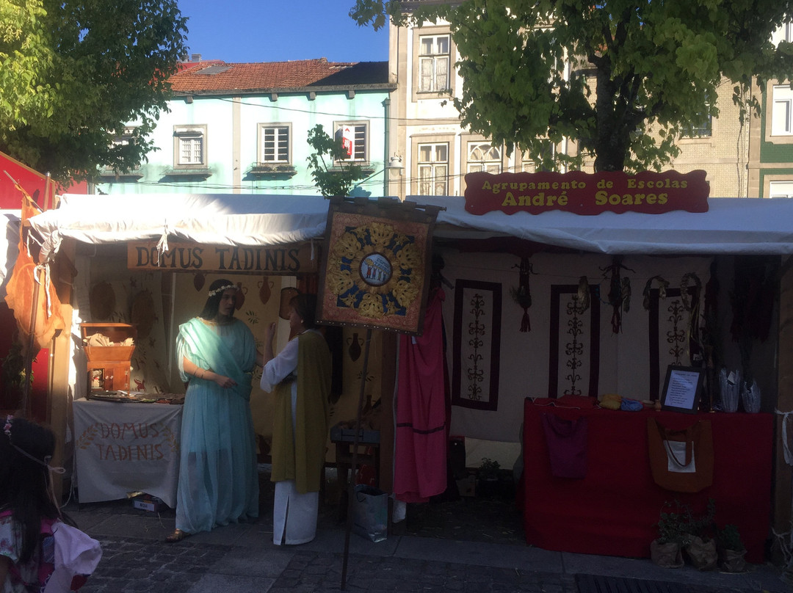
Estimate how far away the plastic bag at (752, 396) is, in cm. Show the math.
Edge pixels: (751, 380), (751, 413)
Actual span ≈ 23.4 cm
Span in the image = 413 − 380 = 33 px
Focal length ≈ 690 px
Depth = focal length × actual span / span in the image = 690 × 23.4 / 33 = 489.3 cm
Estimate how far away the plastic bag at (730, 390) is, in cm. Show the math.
Edge pixels: (729, 371), (729, 412)
Actual span ≈ 30.0 cm
Span in the image = 412 − 371 = 41 px
Depth = focal length × actual span / span in the image = 690 × 30.0 / 41 = 504.9 cm
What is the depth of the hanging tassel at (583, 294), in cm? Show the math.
Edge pixels: (583, 275), (583, 312)
Actual span ≈ 30.2 cm
Span in the image = 312 − 275 = 37 px
Depth = focal length × actual span / span in the image = 690 × 30.2 / 37 = 563.2 cm
